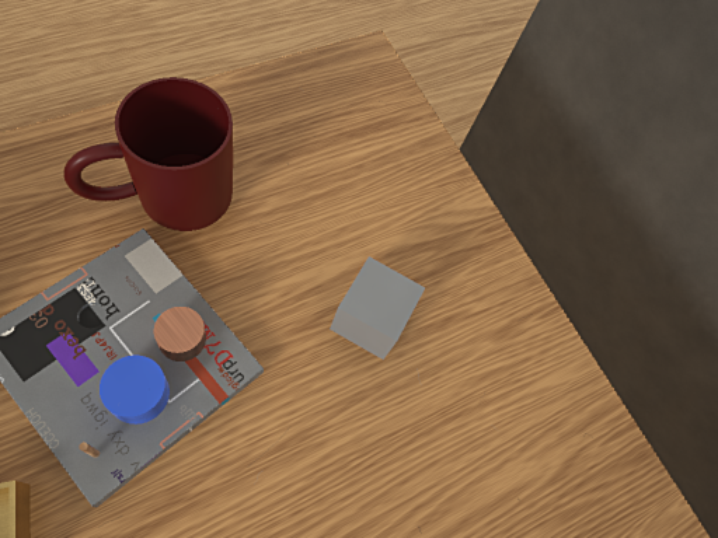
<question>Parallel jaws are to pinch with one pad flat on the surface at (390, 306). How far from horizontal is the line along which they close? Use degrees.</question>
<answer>~90 degrees</answer>
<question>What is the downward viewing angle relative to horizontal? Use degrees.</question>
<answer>~64 degrees</answer>
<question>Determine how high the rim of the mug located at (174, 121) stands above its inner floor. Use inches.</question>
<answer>~3 in</answer>
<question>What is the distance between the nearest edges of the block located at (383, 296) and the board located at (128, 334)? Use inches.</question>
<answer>~2 in</answer>
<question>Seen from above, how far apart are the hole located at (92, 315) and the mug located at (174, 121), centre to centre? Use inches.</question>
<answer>~4 in</answer>
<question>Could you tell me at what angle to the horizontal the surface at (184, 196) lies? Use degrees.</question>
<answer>~89 degrees</answer>
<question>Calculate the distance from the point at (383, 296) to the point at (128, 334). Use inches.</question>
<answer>~7 in</answer>
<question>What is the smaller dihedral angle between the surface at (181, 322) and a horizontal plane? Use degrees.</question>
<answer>~0 degrees</answer>
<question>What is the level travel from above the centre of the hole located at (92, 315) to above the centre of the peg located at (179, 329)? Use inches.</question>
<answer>~2 in</answer>
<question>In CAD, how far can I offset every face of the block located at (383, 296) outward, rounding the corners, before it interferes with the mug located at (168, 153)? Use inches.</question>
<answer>~4 in</answer>
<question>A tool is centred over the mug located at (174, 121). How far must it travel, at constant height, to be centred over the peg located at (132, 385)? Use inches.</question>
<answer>~6 in</answer>
